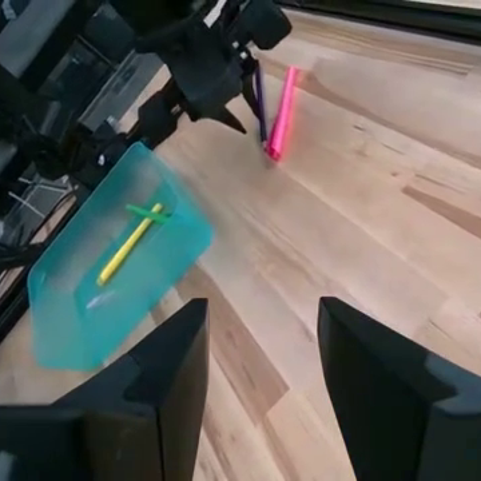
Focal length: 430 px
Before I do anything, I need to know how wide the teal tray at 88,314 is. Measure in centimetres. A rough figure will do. 26 centimetres
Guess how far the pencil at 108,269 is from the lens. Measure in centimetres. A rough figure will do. 59 centimetres
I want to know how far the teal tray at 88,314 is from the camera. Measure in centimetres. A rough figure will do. 58 centimetres
